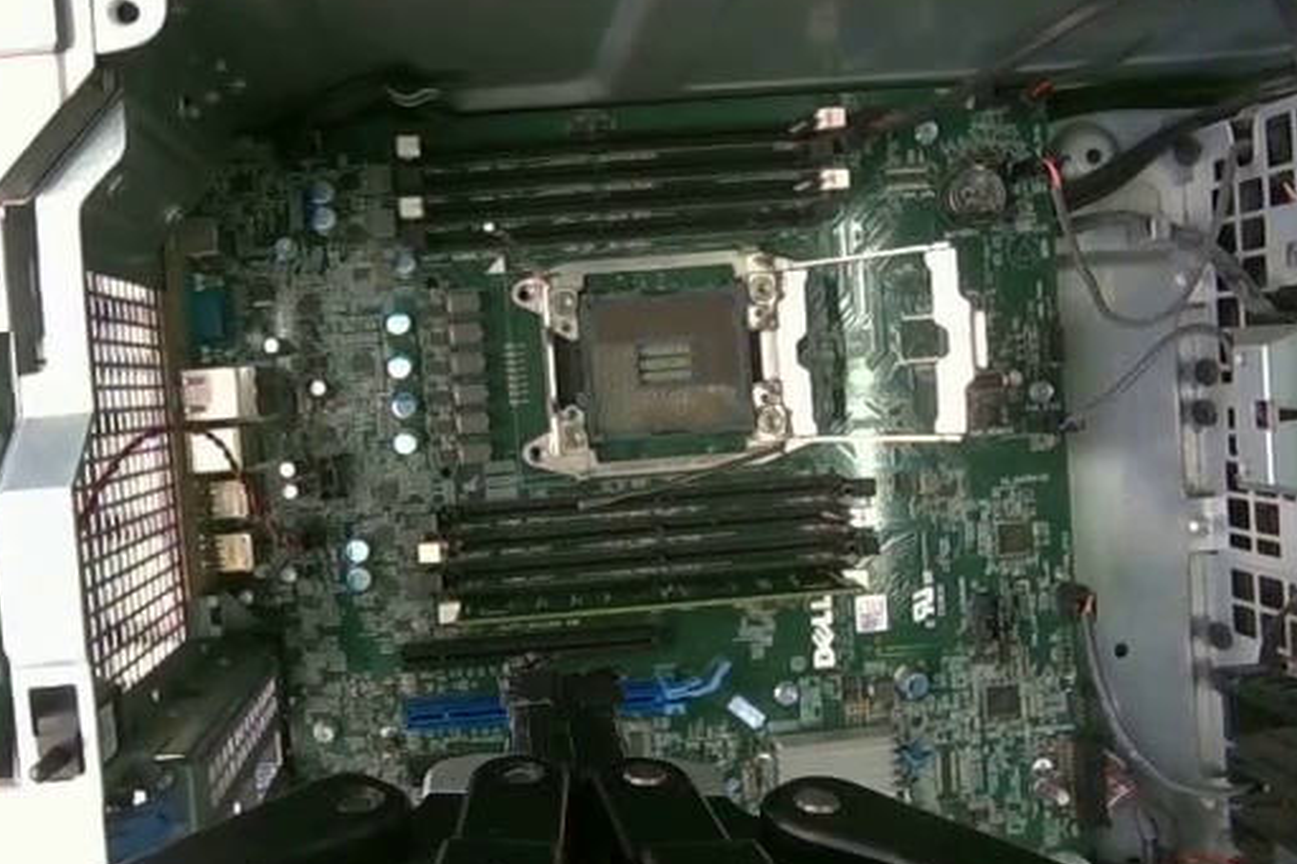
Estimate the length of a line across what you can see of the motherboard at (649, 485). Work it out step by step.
Real size ≈ 30.4 cm
Edges: (199, 506), (1064, 466)
Size in pixels = √((1064 - 199)² + (506 - 466)²) = 866 px
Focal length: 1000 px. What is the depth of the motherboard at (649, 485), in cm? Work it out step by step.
Depth = focal length × real size / size in pixels = 1000 × 30.4 / 866 = 35.1 cm
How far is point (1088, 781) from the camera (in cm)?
35.9
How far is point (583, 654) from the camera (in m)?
0.351
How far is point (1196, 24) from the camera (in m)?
0.290
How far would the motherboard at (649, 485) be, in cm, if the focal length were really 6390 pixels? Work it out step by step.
Depth = focal length × real size / size in pixels = 6390 × 30.4 / 866 = 224.3 cm
